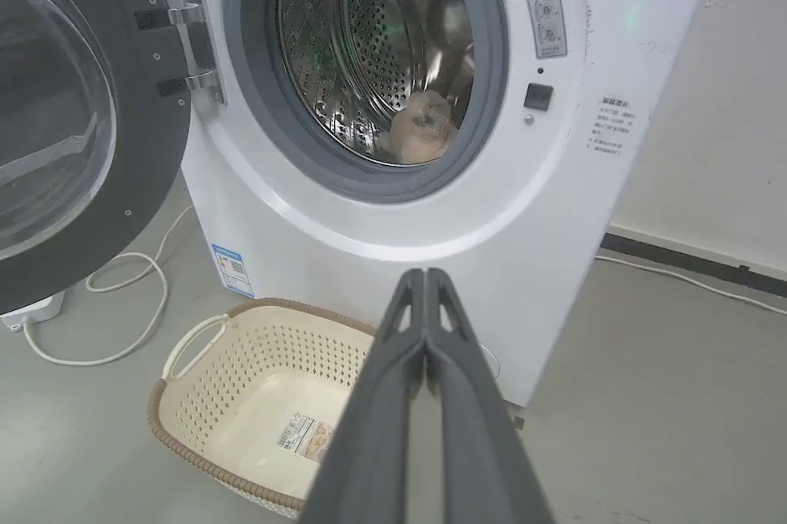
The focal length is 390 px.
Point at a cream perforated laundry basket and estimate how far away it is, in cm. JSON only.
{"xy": [256, 405], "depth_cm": 62.4}
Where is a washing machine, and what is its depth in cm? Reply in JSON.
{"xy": [417, 237], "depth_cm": 51.9}
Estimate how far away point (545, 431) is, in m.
0.620
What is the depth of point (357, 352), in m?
0.594
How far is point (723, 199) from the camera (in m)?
0.817
